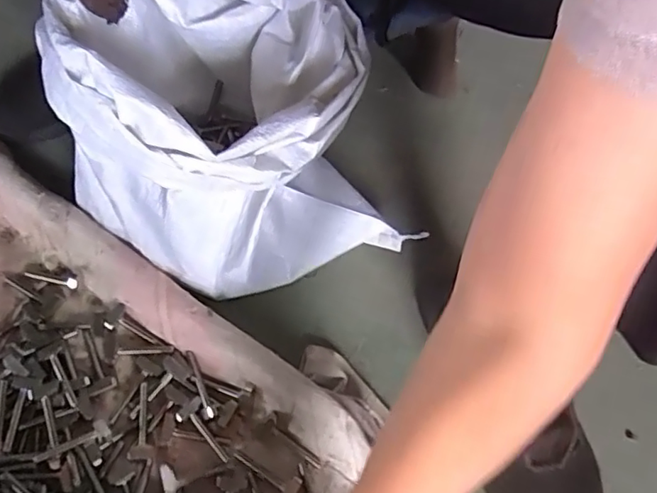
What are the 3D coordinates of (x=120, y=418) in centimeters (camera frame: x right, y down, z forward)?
(-18.1, 14.9, 47.7)

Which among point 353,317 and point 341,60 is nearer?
point 341,60

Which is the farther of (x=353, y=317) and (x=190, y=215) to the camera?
(x=353, y=317)

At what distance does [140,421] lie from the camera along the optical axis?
1.541 feet

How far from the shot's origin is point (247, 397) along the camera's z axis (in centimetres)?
48.9

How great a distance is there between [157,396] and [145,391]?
0.012 meters

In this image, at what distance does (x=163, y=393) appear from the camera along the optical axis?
48.8 centimetres

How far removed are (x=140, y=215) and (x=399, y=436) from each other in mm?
264

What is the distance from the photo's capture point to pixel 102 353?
1.637ft

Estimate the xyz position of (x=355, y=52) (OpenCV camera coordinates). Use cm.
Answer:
(2.1, -16.3, 46.9)

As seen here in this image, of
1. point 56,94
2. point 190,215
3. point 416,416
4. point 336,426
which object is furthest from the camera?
point 336,426

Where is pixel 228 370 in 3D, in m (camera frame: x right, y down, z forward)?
(-0.088, 0.108, 0.492)

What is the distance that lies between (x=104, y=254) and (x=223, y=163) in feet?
0.648

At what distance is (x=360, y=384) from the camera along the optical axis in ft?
1.726

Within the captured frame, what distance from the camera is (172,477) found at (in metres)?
0.453

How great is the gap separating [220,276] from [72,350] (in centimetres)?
15.1

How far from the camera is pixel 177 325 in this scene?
1.599ft

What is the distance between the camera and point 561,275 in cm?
25.9

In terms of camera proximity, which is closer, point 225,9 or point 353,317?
point 225,9

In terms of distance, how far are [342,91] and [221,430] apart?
0.305 m

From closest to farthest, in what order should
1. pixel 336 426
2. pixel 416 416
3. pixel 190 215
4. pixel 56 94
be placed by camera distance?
pixel 416 416 → pixel 56 94 → pixel 190 215 → pixel 336 426

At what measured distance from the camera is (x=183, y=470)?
46.4cm

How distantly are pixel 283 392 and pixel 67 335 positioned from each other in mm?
204
